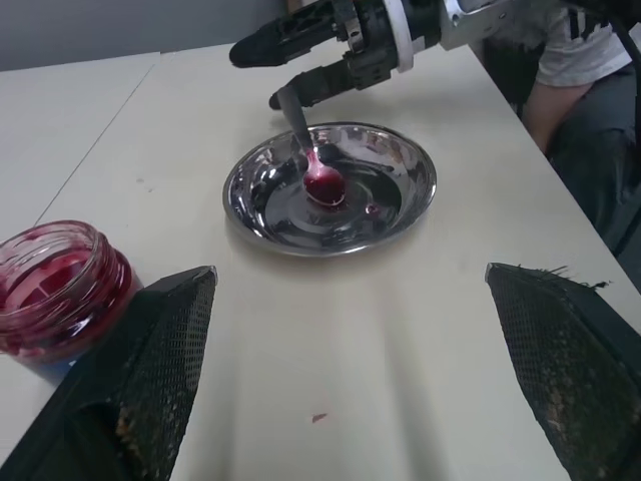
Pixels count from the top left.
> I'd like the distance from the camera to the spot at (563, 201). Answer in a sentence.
The spot at (563, 201) appears at a camera distance of 28.0 cm.
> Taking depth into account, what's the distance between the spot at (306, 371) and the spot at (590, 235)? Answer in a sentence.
A straight line from the spot at (306, 371) to the spot at (590, 235) would be 20.4 cm long.
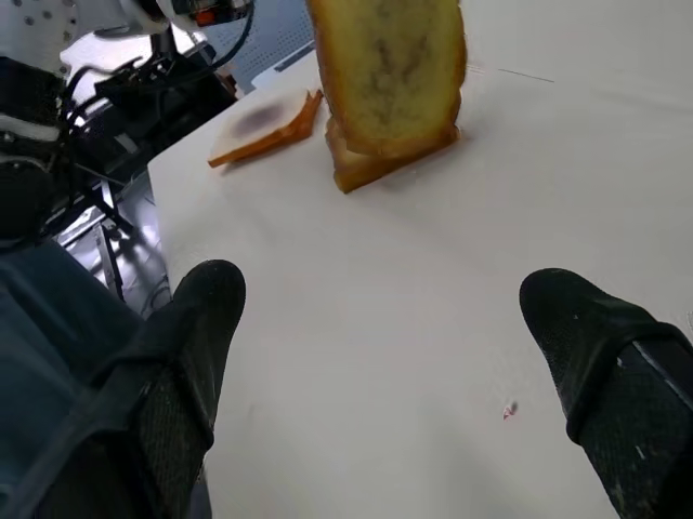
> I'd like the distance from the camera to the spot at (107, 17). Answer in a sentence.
The spot at (107, 17) appears at a camera distance of 34.9 cm.
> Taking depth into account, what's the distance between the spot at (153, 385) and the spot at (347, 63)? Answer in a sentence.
A straight line from the spot at (153, 385) to the spot at (347, 63) would be 32.7 cm long.
